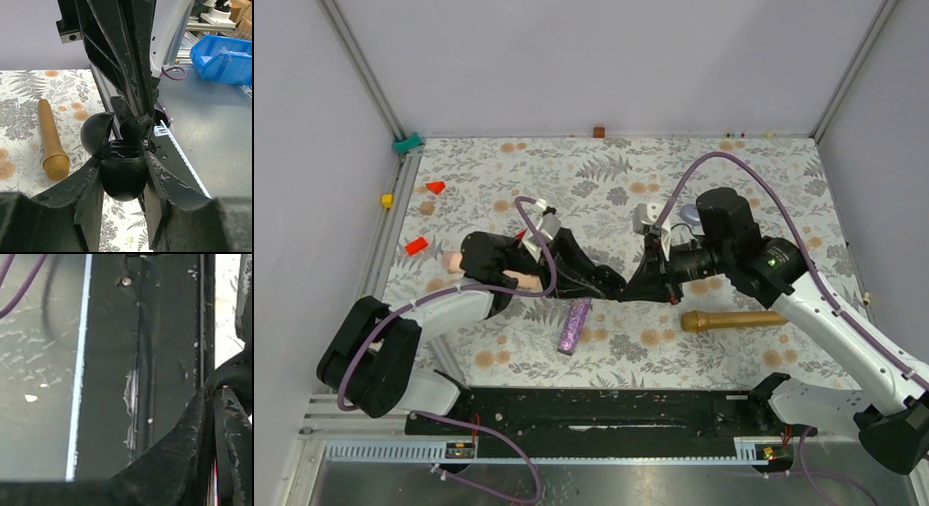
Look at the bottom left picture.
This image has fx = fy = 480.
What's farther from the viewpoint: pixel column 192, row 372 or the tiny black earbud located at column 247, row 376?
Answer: In terms of distance to the camera, between pixel column 192, row 372 and the tiny black earbud located at column 247, row 376 the larger belongs to pixel column 192, row 372.
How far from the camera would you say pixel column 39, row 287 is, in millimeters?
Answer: From where the picture was taken, pixel column 39, row 287 is about 554 mm away.
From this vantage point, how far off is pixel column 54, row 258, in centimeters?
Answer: In camera coordinates, pixel column 54, row 258 has a depth of 55.7 cm.
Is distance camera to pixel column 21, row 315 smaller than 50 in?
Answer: yep
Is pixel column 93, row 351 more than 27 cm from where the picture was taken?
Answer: yep
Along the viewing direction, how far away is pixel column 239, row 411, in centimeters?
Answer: In camera coordinates, pixel column 239, row 411 has a depth of 11.7 cm.
